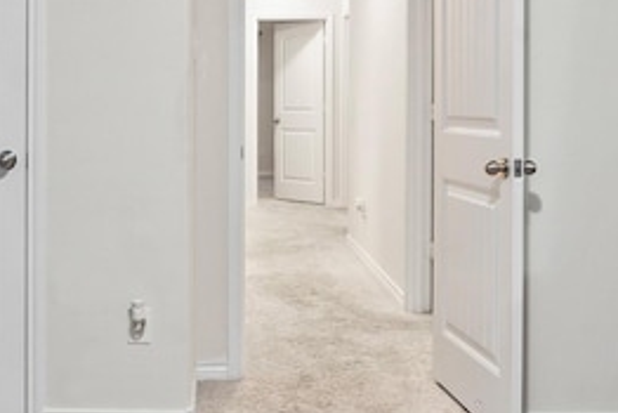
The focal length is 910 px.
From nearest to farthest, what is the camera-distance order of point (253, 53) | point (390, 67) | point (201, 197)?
point (201, 197), point (390, 67), point (253, 53)

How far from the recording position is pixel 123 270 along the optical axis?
3081 mm

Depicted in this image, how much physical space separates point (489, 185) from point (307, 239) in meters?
4.47

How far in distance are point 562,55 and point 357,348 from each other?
1732 mm

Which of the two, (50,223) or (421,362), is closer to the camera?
(50,223)

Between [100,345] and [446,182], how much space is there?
1445mm

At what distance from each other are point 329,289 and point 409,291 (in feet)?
2.35

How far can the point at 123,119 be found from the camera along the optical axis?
3.02m

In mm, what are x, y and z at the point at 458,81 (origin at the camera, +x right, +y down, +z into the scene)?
(543, -465, 3389)

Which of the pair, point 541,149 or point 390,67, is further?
point 390,67

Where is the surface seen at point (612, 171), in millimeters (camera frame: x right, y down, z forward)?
(1023, -131, 3247)

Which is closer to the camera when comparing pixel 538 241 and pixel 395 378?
pixel 538 241

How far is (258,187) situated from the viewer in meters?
10.9

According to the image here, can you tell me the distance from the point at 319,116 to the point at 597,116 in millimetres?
6872

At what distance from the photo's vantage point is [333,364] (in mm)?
4014

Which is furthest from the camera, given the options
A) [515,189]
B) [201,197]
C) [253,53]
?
[253,53]

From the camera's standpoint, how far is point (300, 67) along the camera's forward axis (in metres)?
10.2

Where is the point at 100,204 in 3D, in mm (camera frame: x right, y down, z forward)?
(-713, -8, 3048)

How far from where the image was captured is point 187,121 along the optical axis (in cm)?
306

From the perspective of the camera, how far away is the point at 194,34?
3.60m

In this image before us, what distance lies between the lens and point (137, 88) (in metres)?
3.02

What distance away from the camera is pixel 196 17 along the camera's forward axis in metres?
3.60

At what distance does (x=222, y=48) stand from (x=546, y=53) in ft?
4.13
